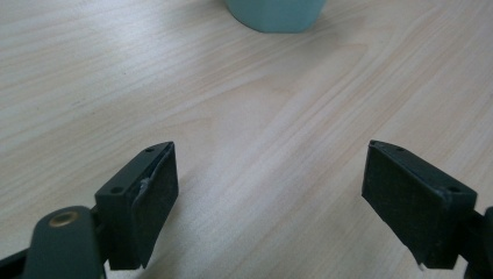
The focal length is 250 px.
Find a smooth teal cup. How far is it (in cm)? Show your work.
Pixel: (269, 15)
Edges: (235, 16), (318, 16)
Span in pixels = 318 - 235 = 83 px
Actual span ≈ 5.8 cm
Distance = focal length × actual span / span in pixels = 250 × 5.8 / 83 = 17.5 cm
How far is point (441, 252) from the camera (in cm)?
6.7
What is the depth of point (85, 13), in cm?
16.6
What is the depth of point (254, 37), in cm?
17.5
